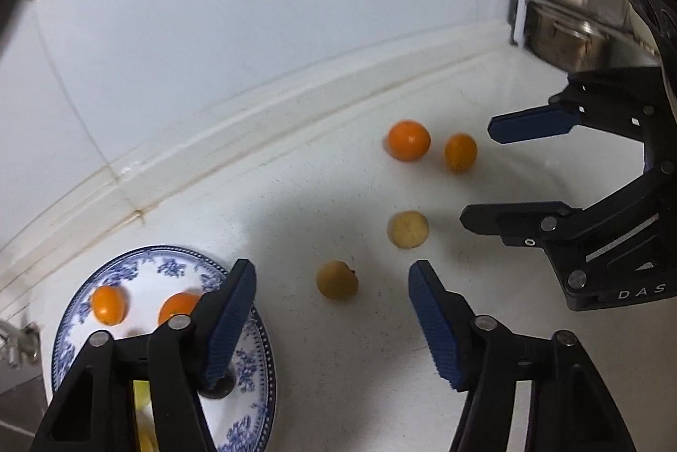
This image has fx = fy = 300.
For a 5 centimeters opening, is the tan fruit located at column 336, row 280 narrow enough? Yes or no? Yes.
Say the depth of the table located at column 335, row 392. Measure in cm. Approximately 14.8 centimeters.
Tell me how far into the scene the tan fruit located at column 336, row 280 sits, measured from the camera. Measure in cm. Approximately 18.1 centimeters.
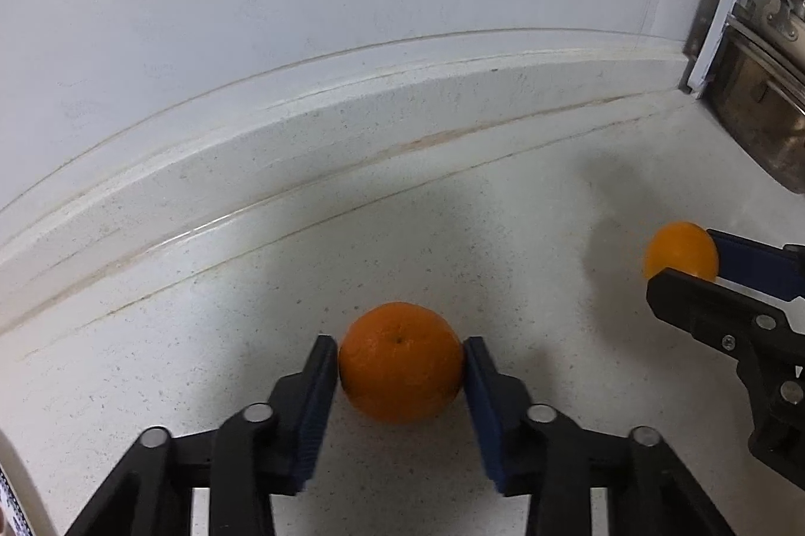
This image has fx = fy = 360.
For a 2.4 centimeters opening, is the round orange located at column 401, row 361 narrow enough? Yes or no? No.
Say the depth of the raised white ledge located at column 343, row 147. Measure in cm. Approximately 18.0 centimeters.
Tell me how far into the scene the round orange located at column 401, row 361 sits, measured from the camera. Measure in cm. Approximately 9.8 centimeters.
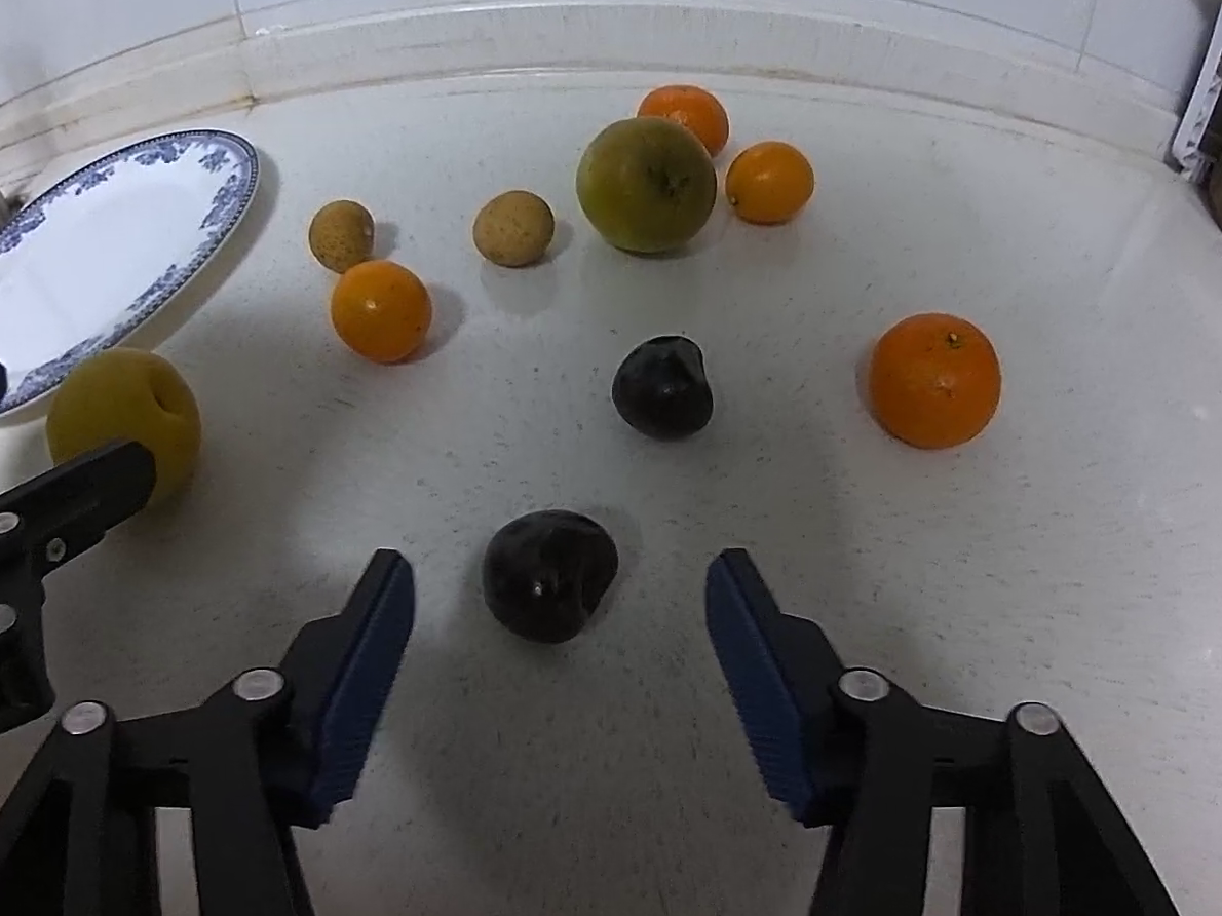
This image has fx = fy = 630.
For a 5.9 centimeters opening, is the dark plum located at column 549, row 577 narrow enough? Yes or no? Yes.
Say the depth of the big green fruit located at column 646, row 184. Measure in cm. Approximately 19.8 centimeters.
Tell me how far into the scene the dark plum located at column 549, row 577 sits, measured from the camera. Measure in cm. Approximately 12.7 centimeters.
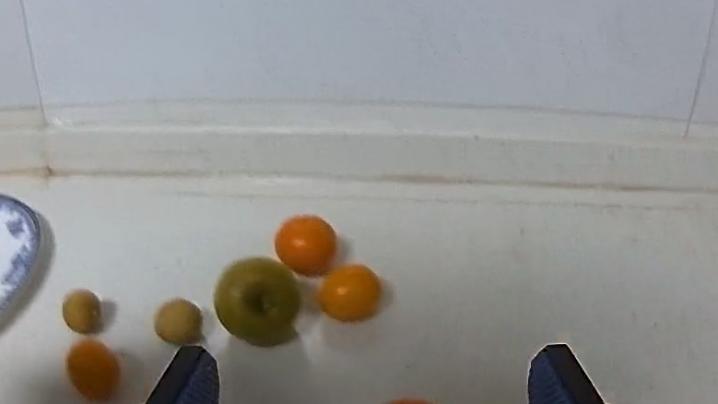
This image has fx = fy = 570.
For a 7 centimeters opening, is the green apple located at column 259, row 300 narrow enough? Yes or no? Yes.
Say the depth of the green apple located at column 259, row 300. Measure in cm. Approximately 29.7 centimeters.
